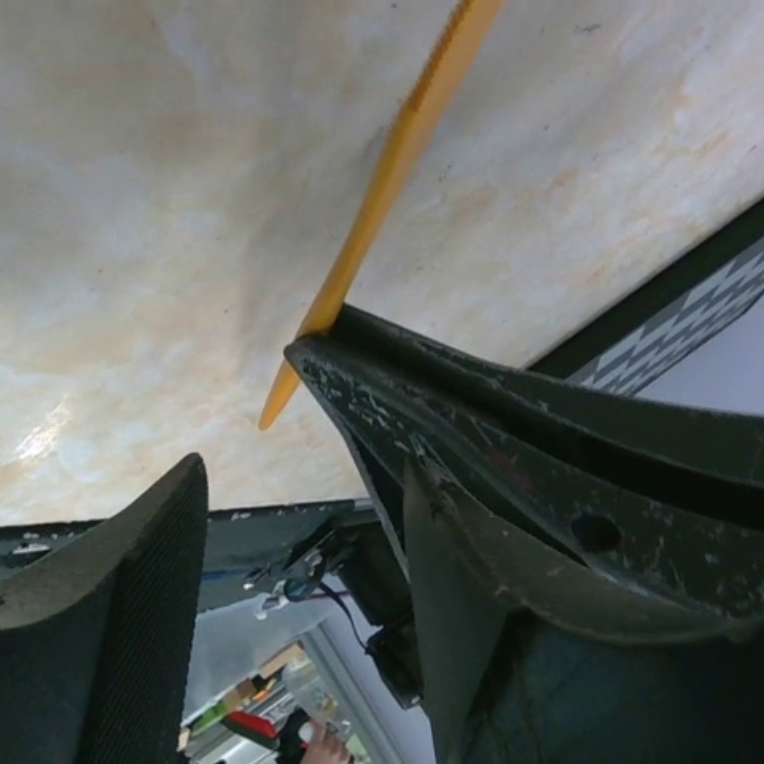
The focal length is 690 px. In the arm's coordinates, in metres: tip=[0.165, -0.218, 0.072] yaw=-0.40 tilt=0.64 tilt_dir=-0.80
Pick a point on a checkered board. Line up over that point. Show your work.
Checkered board: at (709, 287)
Going straight down, the gripper lands at: (169, 280)
Error right in the picture ≈ 0.351 m
Error up in the picture ≈ -0.245 m
Picture right, in the arm's axes = (cos(yaw), sin(yaw)) = (cos(-0.40), sin(-0.40)) = (0.921, -0.389)
Picture up, in the arm's axes = (-sin(yaw), cos(yaw)) = (0.389, 0.921)
Move = error right · picture right + error up · picture up = 0.351 · (0.921, -0.389) + (-0.245) · (0.389, 0.921) = (0.228, -0.362) m
New position = tip + move = (0.165, -0.218) + (0.228, -0.362) = (0.393, -0.580) m
Length of the move = √(0.228² + (-0.362)²) = 0.428 m
Already lined up (within 0.02 m)? 0.428 ≥ 0.02, so no
